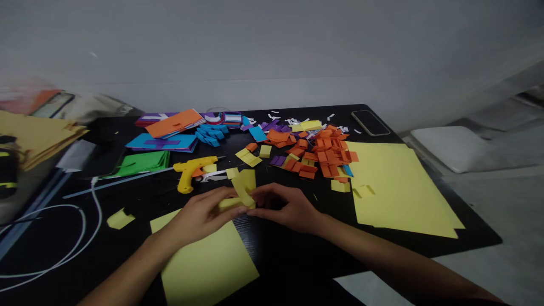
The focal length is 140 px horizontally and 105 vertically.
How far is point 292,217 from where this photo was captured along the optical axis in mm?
221

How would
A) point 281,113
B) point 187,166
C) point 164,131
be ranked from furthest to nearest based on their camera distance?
point 281,113 > point 164,131 > point 187,166

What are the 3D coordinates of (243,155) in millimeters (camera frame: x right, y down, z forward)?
(-63, 11, 377)

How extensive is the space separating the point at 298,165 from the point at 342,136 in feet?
0.61

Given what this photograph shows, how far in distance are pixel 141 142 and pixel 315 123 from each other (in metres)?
0.52

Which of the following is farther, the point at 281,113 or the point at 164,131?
the point at 281,113

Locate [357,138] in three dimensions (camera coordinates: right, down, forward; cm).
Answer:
(30.6, -6.1, 44.7)

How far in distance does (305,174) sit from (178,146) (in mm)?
353

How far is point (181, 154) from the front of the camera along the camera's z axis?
399 millimetres

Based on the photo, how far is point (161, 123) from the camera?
1.282 ft

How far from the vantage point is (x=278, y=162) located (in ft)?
1.17

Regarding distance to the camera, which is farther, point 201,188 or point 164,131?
point 164,131

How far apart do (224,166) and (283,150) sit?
0.18 m

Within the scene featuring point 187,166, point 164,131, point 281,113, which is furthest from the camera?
point 281,113

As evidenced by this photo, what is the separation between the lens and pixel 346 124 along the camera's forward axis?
0.48 meters

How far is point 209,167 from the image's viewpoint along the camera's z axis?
1.177 ft

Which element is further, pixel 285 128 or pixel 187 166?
pixel 285 128

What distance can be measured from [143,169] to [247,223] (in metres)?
0.39

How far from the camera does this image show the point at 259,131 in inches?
17.11

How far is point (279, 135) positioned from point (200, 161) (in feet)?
0.81

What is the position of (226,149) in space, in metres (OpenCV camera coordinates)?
(-0.119, -0.009, 0.409)

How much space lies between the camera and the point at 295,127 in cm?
42.5

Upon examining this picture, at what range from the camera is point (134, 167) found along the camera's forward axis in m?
0.34
